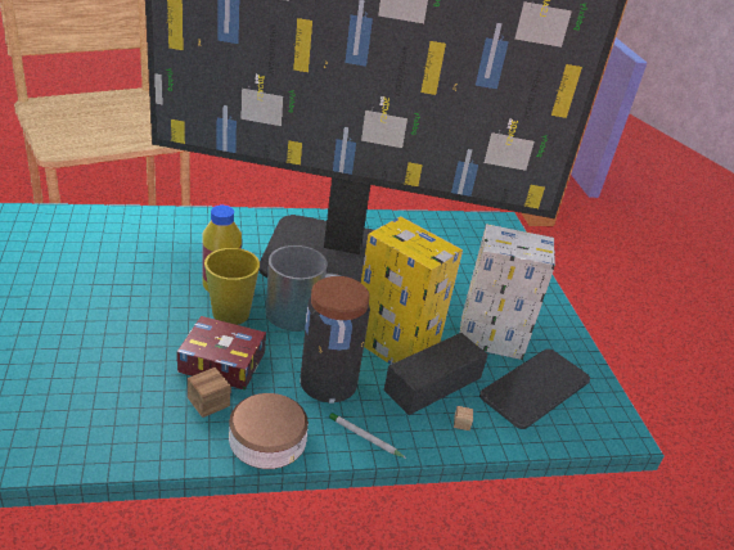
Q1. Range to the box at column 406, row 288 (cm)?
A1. About 87.2 cm.

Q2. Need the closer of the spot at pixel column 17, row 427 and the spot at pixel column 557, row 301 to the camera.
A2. The spot at pixel column 17, row 427 is closer.

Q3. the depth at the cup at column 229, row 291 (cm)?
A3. About 92.3 cm from the camera.

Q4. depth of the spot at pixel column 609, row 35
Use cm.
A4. 87.8 cm, roughly.

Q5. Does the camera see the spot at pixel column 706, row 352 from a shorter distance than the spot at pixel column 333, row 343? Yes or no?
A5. No

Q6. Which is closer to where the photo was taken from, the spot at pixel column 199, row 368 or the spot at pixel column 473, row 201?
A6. The spot at pixel column 199, row 368, I think.

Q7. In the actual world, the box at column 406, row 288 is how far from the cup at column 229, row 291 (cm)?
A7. Somewhere around 22.4 cm.

